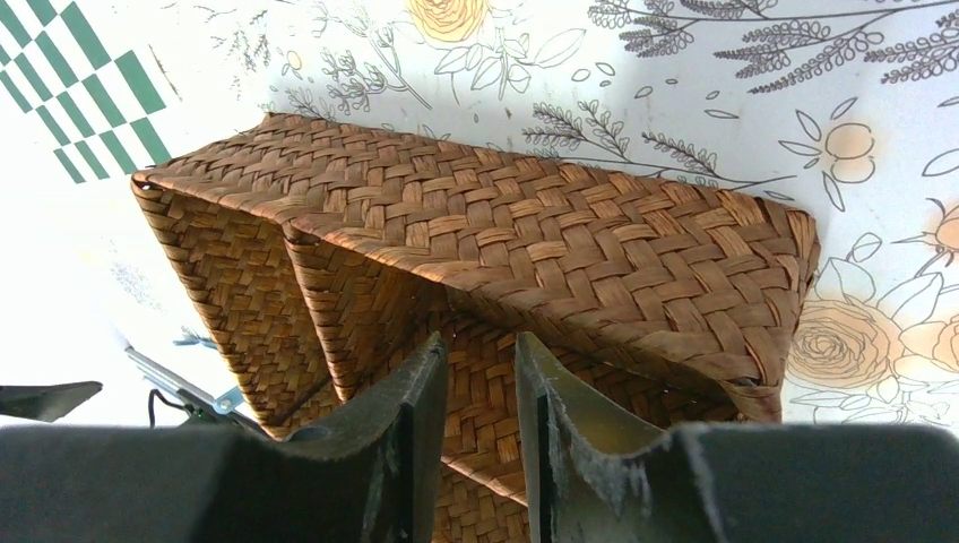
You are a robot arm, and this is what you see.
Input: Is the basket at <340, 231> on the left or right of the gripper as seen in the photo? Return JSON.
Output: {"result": "left"}
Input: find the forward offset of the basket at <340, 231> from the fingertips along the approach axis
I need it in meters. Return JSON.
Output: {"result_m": 0.027}
